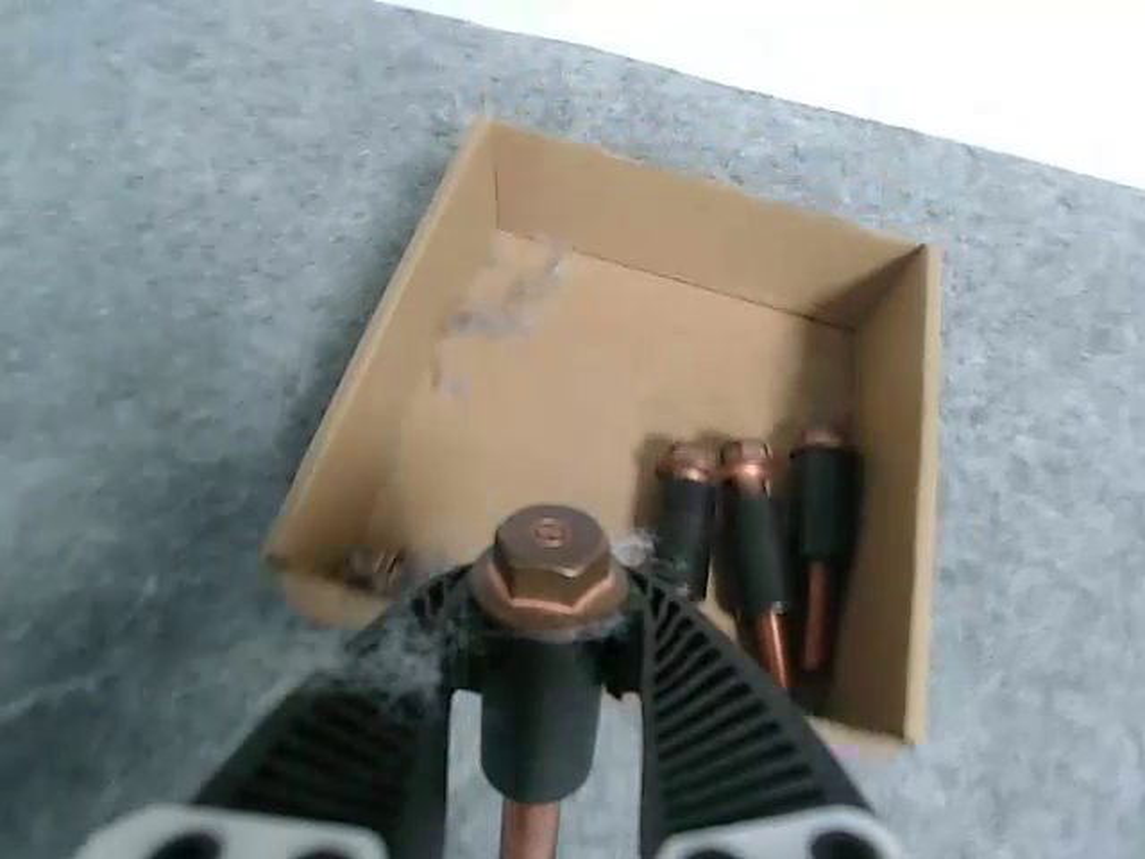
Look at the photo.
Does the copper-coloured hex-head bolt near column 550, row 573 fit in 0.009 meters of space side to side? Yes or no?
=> no
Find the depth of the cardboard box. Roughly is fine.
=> 0.29 meters
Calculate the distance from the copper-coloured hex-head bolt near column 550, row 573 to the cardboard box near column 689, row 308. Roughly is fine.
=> 0.20 meters
